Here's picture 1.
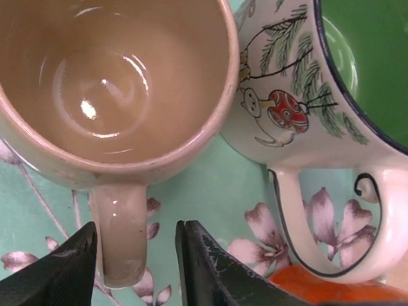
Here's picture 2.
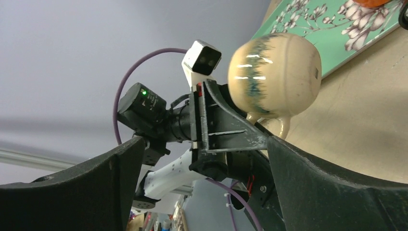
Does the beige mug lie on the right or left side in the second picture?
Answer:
Right.
